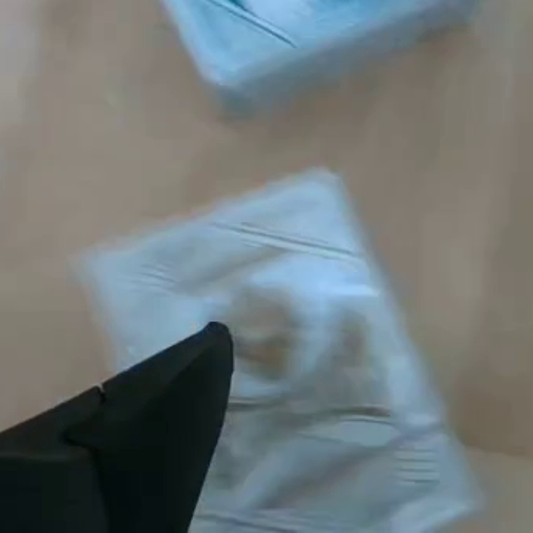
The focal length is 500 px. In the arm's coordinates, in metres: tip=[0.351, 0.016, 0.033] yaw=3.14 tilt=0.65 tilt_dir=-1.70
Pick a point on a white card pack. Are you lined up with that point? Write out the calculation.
White card pack: at (294, 348)
Going straight down, the gripper lands at: (375, 354)
Error right in the picture ~ -0.021 m
Error up in the picture ~ 0.001 m
Picture right, in the arm's axes = (cos(yaw), sin(yaw)) = (cos(3.14), sin(3.14)) = (-1.000, 0.002)
Picture up, in the arm's axes = (-sin(yaw), cos(yaw)) = (-0.002, -1.000)
Move = error right * picture right + error up * picture up = -0.021 * (-1.000, 0.002) + 0.001 * (-0.002, -1.000) = (0.021, -0.001) m
Goal = tip + move = (0.351, 0.016) + (0.021, -0.001) = (0.372, 0.015) m
Distance to move = sqrt(0.021**2 + (-0.001)**2) = 0.021 m
Lined up (within 0.02 m)? 0.021 >= 0.02, so no
